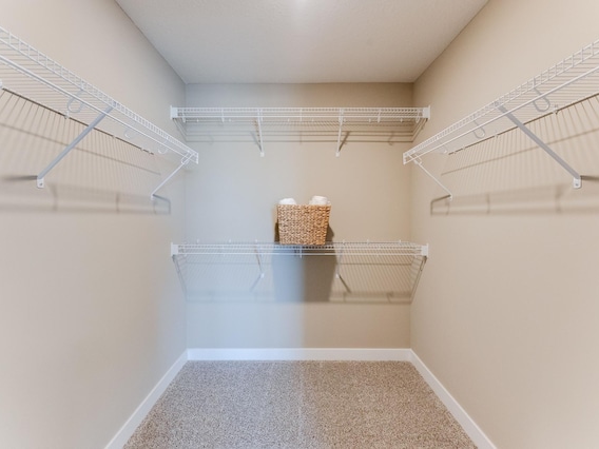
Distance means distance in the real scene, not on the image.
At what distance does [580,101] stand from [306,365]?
85.3 inches

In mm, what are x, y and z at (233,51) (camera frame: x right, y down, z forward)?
(-396, -1042, 2037)

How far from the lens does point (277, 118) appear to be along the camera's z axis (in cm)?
251

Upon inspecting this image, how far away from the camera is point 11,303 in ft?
3.31

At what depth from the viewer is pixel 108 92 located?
1504mm

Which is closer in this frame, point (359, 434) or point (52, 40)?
point (52, 40)

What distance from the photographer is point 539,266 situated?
1229mm

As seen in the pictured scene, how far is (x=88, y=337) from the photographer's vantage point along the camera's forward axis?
1.36m

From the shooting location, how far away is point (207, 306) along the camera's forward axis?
2576 mm

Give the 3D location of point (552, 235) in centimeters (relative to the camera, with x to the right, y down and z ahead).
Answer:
(87, 4, 117)

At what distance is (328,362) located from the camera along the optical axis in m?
2.53

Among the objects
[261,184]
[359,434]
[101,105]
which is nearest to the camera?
[101,105]

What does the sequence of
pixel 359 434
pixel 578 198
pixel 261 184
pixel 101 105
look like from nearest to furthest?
pixel 578 198 → pixel 101 105 → pixel 359 434 → pixel 261 184

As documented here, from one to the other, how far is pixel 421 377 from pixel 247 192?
1.79 m

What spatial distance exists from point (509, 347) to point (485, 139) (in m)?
0.92

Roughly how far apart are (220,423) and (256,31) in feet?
6.92

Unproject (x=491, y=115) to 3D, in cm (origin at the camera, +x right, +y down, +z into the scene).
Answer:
(87, -49, 153)

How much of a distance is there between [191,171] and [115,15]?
1.13m

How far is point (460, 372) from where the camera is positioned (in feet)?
5.92

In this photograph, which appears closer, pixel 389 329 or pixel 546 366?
pixel 546 366

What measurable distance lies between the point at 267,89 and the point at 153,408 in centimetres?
221

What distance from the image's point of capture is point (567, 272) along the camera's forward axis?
1.10 meters

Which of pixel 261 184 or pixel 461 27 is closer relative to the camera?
pixel 461 27
